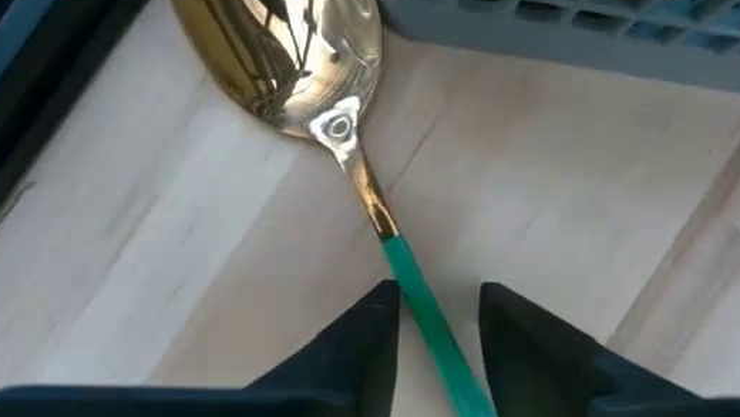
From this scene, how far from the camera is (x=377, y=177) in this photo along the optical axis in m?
0.098

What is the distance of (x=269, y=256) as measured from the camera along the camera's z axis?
0.323 feet

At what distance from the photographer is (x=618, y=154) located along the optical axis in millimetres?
97

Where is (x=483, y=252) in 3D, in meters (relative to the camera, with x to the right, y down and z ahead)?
(0.024, 0.009, 0.096)

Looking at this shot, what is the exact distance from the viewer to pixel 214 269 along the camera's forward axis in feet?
0.324

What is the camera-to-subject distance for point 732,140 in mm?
96

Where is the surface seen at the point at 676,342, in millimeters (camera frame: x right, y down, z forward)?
(66, 29, 93)

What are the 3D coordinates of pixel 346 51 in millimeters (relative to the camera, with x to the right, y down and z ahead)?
(-5, -32, 96)

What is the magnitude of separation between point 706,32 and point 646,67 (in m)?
0.014

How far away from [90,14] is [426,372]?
0.338 ft

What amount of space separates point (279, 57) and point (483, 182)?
0.049 meters

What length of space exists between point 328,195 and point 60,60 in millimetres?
63

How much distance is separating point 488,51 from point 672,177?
48 mm

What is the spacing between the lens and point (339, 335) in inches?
3.01

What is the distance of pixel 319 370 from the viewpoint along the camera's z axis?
6.4 centimetres

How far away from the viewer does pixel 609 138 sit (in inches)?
3.81

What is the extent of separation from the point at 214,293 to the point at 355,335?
0.038 metres

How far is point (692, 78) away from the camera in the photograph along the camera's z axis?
9.6 cm
